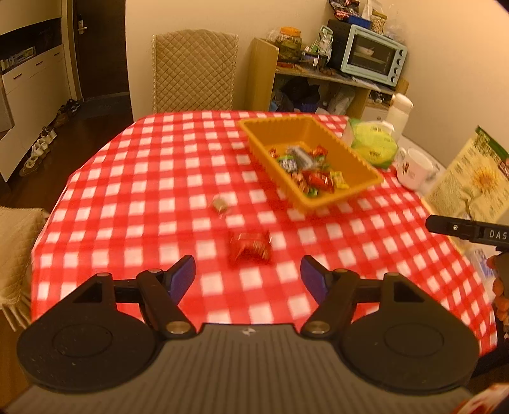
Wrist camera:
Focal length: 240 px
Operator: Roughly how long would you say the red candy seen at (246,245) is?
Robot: I'd say 6.0 centimetres.
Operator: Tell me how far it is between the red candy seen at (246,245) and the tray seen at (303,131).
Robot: Straight line: 38.4 centimetres.
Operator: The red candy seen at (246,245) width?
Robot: I'd put it at 3.9 centimetres.
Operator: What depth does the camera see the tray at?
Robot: Its depth is about 58.9 centimetres.
